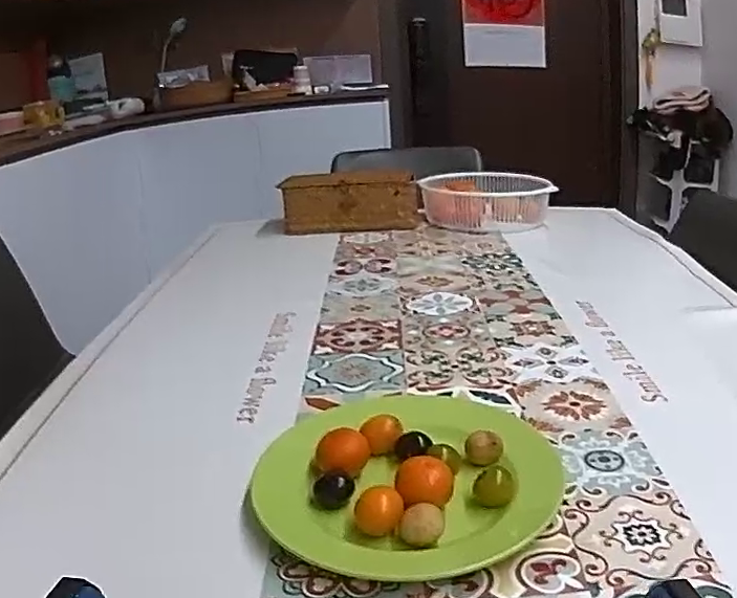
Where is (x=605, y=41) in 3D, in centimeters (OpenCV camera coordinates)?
(96.6, -110.4, 241.5)

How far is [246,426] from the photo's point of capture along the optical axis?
0.557 meters

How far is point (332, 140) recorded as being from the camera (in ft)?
7.008

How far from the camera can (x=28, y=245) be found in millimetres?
1414

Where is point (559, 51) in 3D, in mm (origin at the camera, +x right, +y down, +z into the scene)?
(770, -1042, 2450)

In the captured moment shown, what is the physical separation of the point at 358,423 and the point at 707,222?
783 millimetres

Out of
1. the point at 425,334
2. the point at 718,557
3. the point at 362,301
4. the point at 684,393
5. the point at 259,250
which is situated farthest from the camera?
the point at 259,250

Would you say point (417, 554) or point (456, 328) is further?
point (456, 328)

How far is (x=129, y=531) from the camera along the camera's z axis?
1.386ft

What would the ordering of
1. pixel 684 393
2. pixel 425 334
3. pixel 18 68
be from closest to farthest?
pixel 684 393 < pixel 425 334 < pixel 18 68

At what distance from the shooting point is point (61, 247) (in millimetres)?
1569

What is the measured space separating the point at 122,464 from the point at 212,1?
84.91 inches

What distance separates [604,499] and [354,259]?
2.235 feet

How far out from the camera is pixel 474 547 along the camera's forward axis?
368mm

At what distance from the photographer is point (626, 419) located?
0.525m

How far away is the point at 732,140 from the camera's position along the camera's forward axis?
207.0cm

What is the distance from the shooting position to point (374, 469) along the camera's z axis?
47.0 centimetres

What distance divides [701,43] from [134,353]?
2451 millimetres

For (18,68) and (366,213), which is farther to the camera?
(18,68)

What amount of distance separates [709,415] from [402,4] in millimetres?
2291

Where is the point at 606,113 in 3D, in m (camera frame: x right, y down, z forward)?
(0.979, -0.802, 2.500)

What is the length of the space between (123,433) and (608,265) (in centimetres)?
74.6

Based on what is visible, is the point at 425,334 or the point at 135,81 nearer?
the point at 425,334
